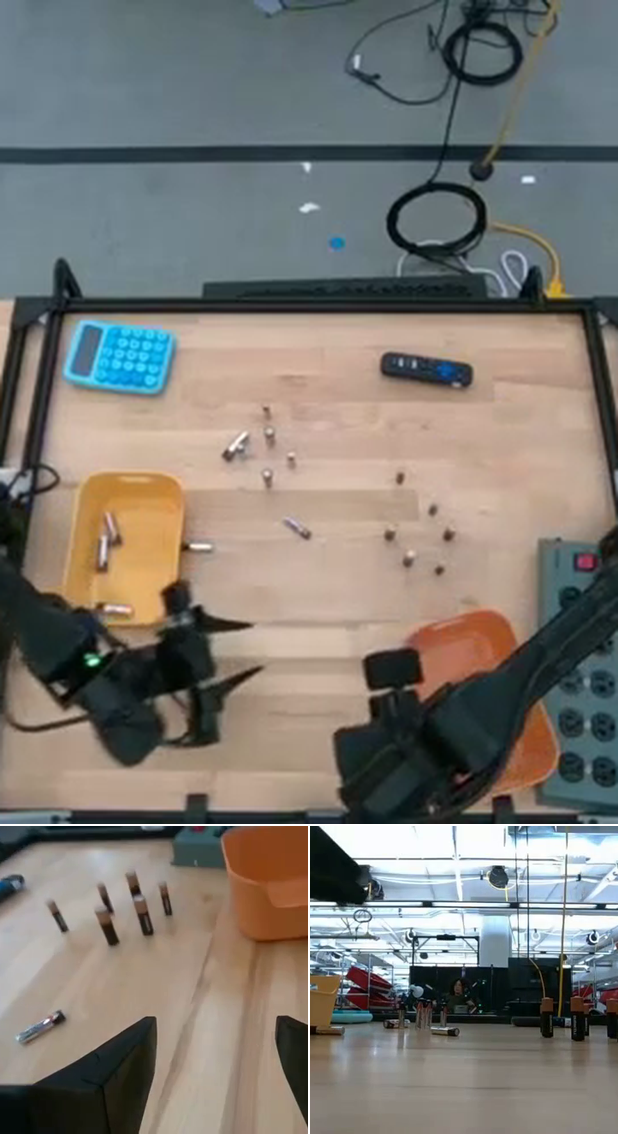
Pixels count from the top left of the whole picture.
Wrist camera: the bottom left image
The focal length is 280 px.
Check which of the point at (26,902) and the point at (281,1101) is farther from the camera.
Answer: The point at (26,902).
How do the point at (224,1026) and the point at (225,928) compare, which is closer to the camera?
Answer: The point at (224,1026).
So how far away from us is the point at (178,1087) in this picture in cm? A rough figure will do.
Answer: About 22 cm.
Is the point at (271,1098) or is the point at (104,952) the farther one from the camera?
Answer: The point at (104,952).
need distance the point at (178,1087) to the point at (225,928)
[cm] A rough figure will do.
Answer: About 21 cm.
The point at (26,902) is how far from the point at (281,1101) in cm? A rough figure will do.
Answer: About 48 cm.
